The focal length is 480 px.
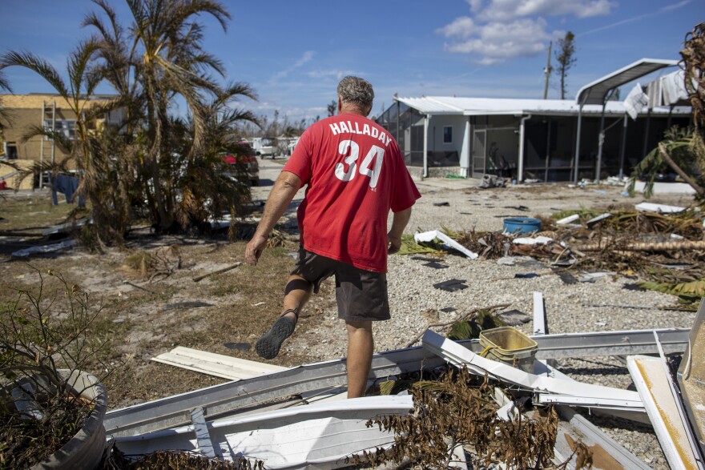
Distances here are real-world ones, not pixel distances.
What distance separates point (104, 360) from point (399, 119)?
21044mm

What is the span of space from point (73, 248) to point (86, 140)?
1.93m

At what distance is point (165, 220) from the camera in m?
9.48

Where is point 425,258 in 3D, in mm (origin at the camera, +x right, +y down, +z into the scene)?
(1161, 368, 7656)

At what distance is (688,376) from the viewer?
99.1 inches

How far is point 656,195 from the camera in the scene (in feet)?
54.6

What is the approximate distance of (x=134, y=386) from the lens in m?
3.55

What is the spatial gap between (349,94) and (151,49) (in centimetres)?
723

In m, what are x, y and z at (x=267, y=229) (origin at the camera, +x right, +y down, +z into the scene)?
(-0.48, -0.03, 2.74)

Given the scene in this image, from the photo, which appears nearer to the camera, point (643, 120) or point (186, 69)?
point (186, 69)

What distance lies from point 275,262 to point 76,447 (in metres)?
5.38

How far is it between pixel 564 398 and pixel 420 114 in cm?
1988

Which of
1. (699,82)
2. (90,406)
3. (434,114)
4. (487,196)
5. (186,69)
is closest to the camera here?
(90,406)

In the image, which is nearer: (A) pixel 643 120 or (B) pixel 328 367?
(B) pixel 328 367

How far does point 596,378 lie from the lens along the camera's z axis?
3.56m

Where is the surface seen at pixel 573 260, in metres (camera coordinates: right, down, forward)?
(3.19, 0.37, 6.99)

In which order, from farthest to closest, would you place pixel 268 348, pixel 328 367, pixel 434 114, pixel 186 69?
pixel 434 114
pixel 186 69
pixel 328 367
pixel 268 348

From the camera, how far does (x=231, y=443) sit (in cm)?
249

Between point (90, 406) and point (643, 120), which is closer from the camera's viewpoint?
point (90, 406)

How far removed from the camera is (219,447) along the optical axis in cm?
246

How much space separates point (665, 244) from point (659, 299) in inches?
75.3

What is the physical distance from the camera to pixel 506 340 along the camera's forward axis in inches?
131

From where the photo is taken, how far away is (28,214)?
13.3 meters
